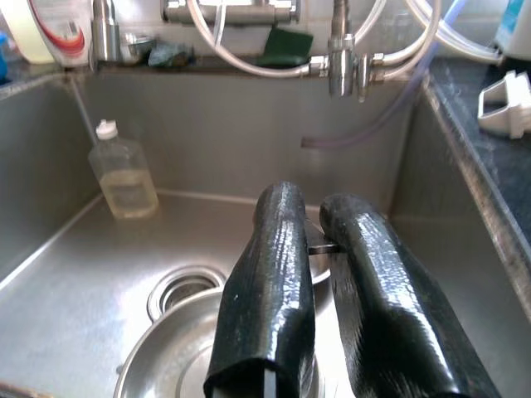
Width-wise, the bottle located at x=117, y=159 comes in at 8.1 centimetres.
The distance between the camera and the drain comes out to 46.0 centimetres.
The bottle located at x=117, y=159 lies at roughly 51.0 centimetres from the camera.
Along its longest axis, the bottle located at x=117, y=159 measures 17.2 centimetres.
